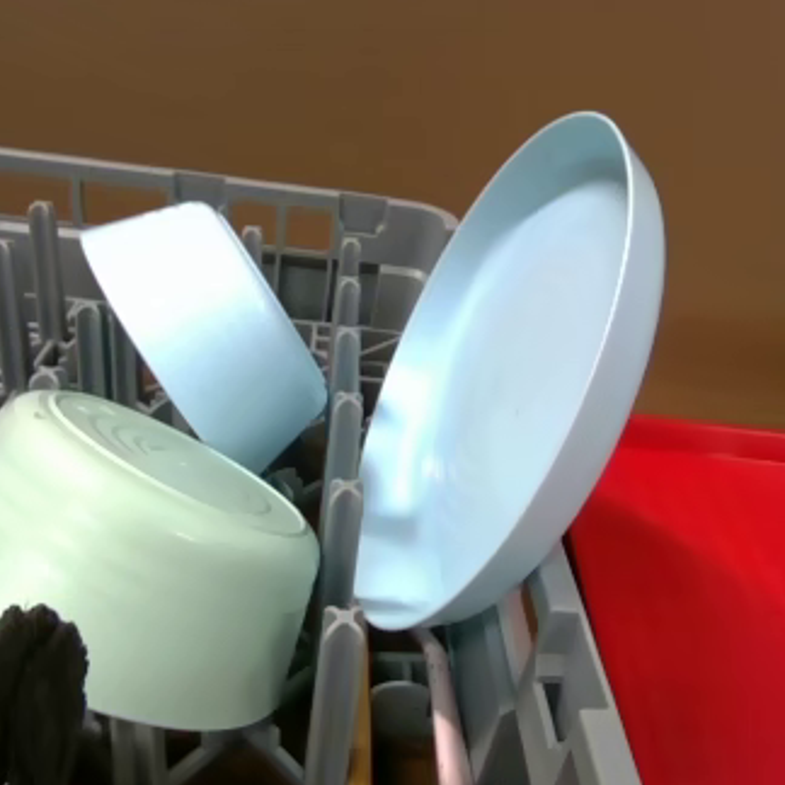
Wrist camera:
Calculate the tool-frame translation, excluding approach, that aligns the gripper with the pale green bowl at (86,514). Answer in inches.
left by 3.4 inches and down by 1.4 inches
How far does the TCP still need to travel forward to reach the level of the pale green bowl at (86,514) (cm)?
7.7 centimetres
